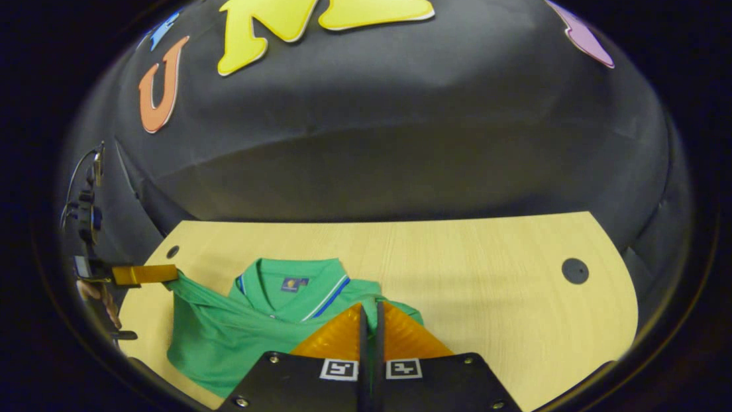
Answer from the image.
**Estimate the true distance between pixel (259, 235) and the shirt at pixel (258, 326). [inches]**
9

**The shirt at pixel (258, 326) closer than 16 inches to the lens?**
yes

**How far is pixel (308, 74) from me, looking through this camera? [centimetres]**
22

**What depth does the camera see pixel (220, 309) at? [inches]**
9

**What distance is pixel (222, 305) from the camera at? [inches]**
9

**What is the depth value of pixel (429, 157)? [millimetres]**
270

